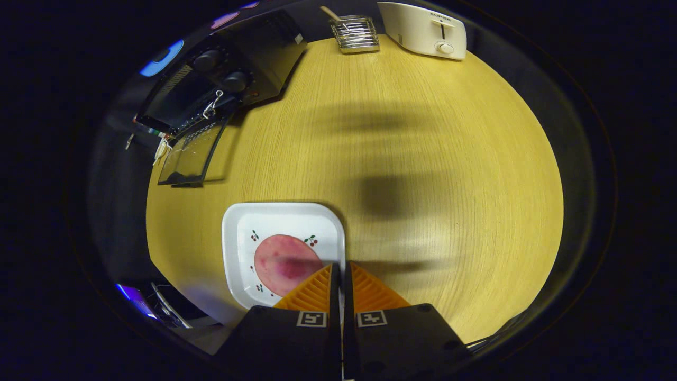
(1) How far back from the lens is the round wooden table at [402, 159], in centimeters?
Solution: 15.6
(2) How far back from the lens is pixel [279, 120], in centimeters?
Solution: 20.2
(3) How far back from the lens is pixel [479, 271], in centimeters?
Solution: 11.6
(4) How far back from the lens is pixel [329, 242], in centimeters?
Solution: 15.3
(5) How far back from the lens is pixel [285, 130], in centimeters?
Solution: 19.7
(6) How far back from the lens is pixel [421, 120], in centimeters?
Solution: 15.6
